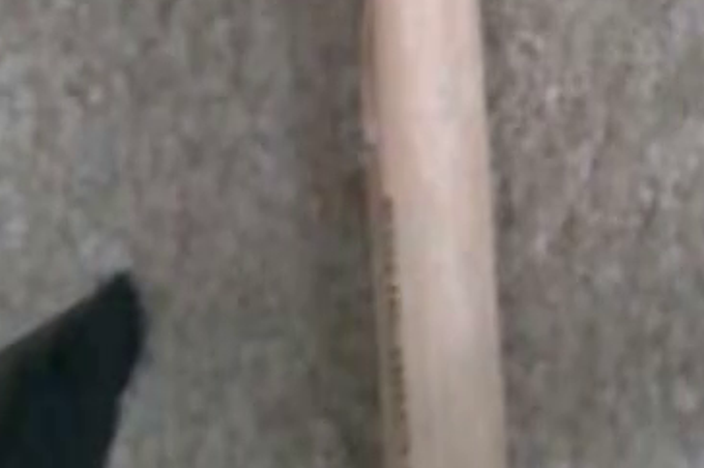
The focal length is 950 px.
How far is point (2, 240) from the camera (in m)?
0.117
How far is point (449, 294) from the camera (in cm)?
11.1
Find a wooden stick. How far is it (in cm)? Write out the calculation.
Position in the image: (430, 310)
Endpoints: (377, 288), (495, 281)
Apparent span = sqrt((495 - 377)^2 + (288 - 281)^2) = 118 px
Actual span: about 1.4 cm
Distance from the camera = focal length * actual span / apparent span = 950 * 1.4 / 118 = 11.3 cm
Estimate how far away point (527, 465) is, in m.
0.122
